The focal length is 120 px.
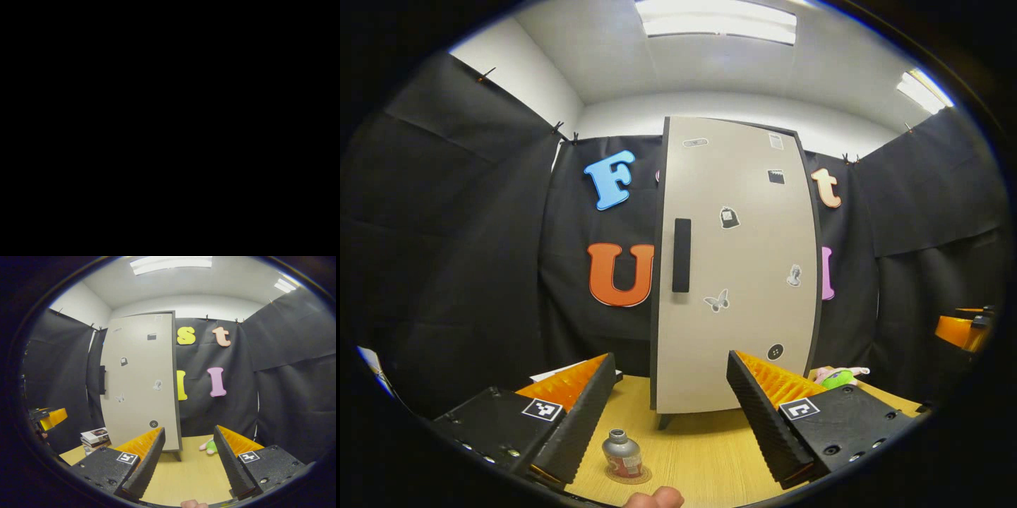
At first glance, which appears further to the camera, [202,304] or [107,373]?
[202,304]

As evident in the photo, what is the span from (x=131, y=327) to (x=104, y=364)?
28.1 cm

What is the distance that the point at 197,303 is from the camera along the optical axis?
3.893ft

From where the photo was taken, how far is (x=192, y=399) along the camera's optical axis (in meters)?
1.03

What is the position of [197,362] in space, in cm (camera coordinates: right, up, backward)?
(28.6, 22.5, -106.5)

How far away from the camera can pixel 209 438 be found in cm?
84.1

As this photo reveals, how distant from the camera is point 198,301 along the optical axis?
119.5 cm

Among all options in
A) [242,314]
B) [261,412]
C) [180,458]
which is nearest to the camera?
[180,458]

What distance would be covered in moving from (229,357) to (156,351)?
82.1 cm

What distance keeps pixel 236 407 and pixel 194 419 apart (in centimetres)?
46.3

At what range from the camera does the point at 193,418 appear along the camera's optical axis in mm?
1019

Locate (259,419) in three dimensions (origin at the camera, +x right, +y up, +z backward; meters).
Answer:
(0.953, -0.457, -0.832)

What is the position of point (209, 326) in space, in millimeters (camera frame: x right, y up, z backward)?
(456, 751, -1096)

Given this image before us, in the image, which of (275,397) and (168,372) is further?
(275,397)

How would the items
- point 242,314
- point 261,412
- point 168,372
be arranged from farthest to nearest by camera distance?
point 242,314 → point 261,412 → point 168,372

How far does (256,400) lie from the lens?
0.89 meters

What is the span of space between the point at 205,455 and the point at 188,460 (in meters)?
0.12

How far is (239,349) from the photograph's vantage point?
97.7cm

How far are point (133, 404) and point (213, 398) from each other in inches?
30.77

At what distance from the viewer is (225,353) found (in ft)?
3.32

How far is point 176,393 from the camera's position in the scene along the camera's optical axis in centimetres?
50.0

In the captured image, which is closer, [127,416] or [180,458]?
[127,416]

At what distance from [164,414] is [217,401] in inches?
27.71
